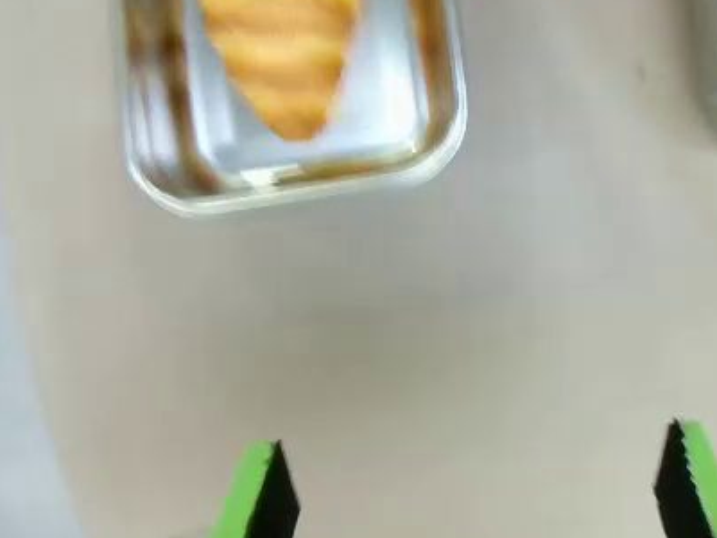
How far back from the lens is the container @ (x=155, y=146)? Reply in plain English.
From the lens, the container @ (x=155, y=146) is about 25.3 centimeters away.

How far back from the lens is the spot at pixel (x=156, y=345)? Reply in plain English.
From the lens, the spot at pixel (x=156, y=345) is about 30.4 centimeters away.

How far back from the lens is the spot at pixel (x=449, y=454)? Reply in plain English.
From the lens, the spot at pixel (x=449, y=454) is about 30.3 centimeters away.

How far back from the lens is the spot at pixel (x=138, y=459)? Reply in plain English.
From the lens, the spot at pixel (x=138, y=459) is about 31.4 centimeters away.

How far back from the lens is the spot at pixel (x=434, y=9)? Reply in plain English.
From the lens, the spot at pixel (x=434, y=9) is about 26.1 centimeters away.

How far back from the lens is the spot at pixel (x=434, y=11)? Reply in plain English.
From the lens, the spot at pixel (x=434, y=11) is about 26.2 centimeters away.

